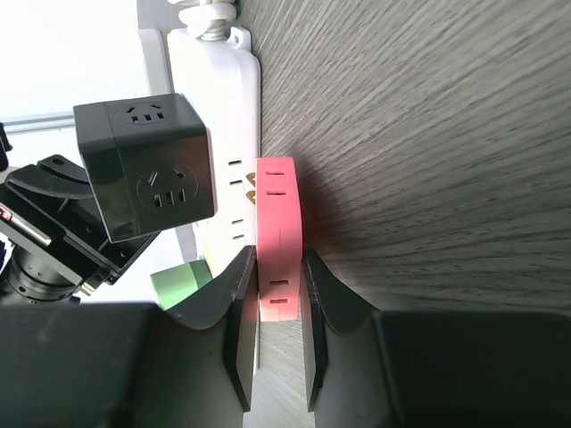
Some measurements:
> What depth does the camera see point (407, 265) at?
The camera is 4.3 in from point (407, 265).
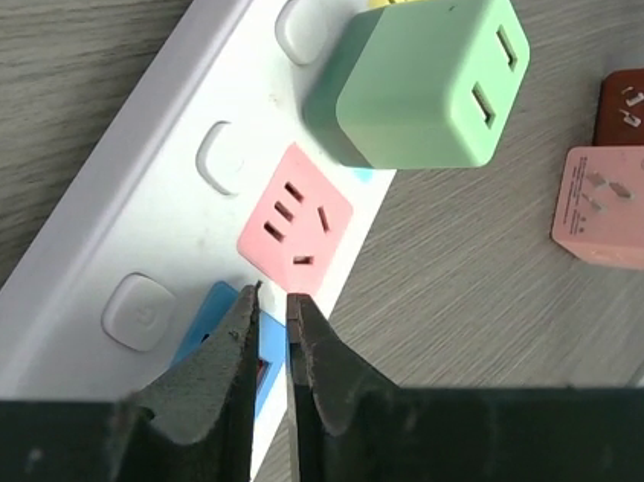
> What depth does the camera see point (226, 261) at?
The camera is 5.7 in from point (226, 261).
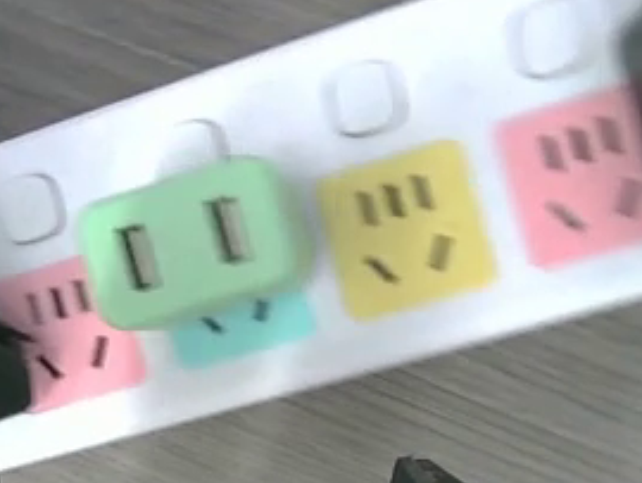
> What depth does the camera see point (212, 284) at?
The camera is 6.8 in from point (212, 284).
